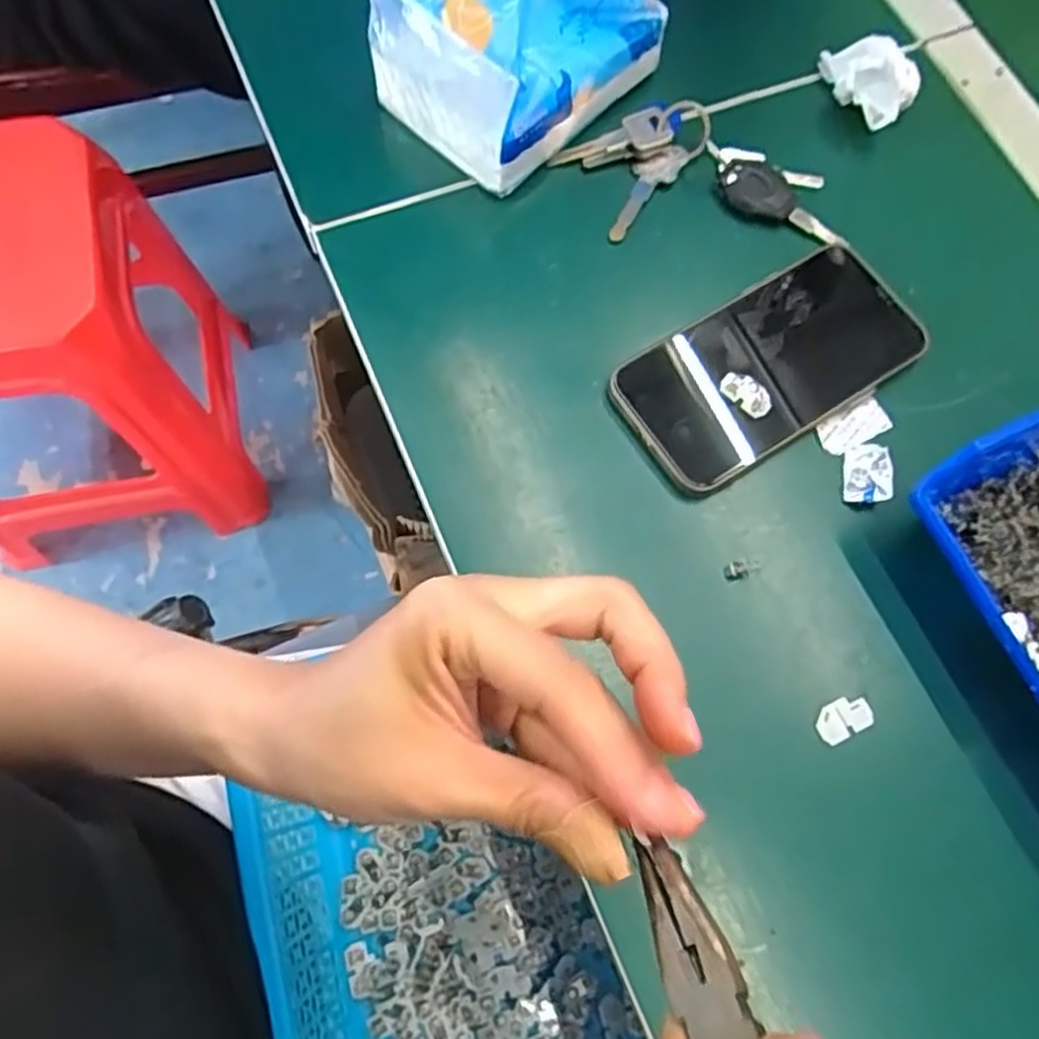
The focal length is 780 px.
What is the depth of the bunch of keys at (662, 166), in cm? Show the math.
Opposite edges: (547, 164), (843, 241)
Actual size ~ 16.9 cm
Size in pixels = sqrt((843 - 547)**2 + (241 - 164)**2) = 306 px
Depth = focal length * actual size / size in pixels = 780 * 16.9 / 306 = 43.1 cm
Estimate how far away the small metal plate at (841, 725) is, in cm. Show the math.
Opposite edges: (817, 732), (869, 704)
Actual size ~ 2.7 cm
Size in pixels = sqrt((869 - 817)**2 + (732 - 704)**2) = 59 px
Depth = focal length * actual size / size in pixels = 780 * 2.7 / 59 = 35.7 cm
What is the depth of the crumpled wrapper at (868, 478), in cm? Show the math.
Opposite edges: (869, 443), (869, 505)
Actual size ~ 3.0 cm
Size in pixels = 505 - 443 = 62 px
Depth = focal length * actual size / size in pixels = 780 * 3.0 / 62 = 37.7 cm
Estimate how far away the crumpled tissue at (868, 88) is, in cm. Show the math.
Opposite edges: (822, 51), (894, 122)
Actual size ~ 5.9 cm
Size in pixels = sqrt((894 - 822)**2 + (122 - 51)**2) = 101 px
Depth = focal length * actual size / size in pixels = 780 * 5.9 / 101 = 45.6 cm
